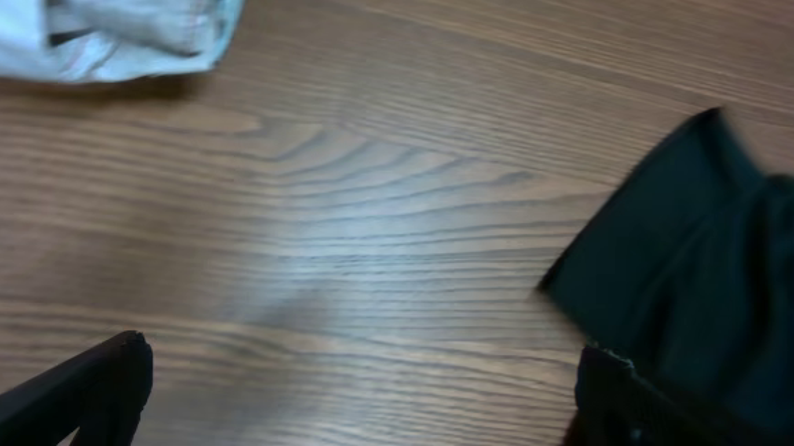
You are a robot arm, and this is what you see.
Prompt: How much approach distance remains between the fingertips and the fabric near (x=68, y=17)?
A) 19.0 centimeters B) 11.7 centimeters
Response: B

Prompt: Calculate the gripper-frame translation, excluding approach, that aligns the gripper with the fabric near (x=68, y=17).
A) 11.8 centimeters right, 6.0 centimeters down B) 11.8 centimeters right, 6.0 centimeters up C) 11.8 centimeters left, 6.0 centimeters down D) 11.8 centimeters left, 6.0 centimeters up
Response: D

